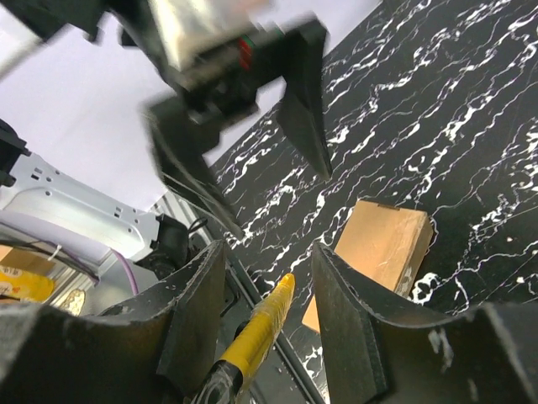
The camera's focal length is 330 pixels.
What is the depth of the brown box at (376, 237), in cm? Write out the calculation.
Actual size ≈ 10.0 cm
Opposite edges: (346, 224), (422, 257)
Apparent size = √((422 − 346)² + (257 − 224)²) = 83 px
Depth = focal length × actual size / apparent size = 330 × 10.0 / 83 = 39.8 cm
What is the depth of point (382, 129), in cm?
56.8
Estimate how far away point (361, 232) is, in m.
0.425
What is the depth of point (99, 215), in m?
0.427
